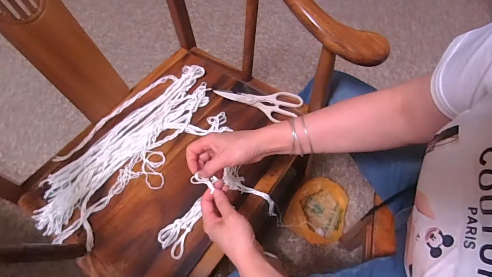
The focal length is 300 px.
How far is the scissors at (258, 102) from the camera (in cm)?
70.5
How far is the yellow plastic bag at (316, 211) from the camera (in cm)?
96.6
